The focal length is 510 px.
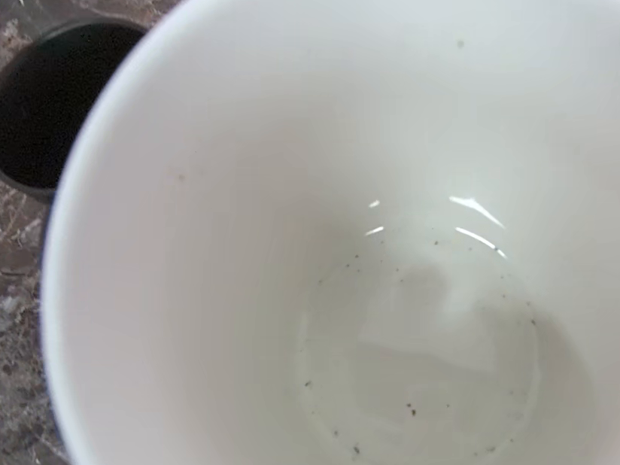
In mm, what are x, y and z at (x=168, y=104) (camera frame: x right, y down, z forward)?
(-18, -16, 79)

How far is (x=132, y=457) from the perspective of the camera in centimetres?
6.4

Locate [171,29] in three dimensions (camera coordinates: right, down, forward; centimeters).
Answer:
(-1.7, -2.4, 7.6)

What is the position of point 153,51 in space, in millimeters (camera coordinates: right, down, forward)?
(-19, -21, 76)

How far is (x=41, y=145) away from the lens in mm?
291

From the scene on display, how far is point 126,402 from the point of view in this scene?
0.227 feet

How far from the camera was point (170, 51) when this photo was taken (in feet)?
0.251

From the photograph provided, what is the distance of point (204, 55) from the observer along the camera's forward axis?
7.9 centimetres

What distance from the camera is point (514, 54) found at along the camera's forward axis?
0.249 ft

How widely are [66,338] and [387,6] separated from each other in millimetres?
60

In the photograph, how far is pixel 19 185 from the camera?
252 mm

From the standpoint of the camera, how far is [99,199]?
0.073 meters

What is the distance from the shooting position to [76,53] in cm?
29.2
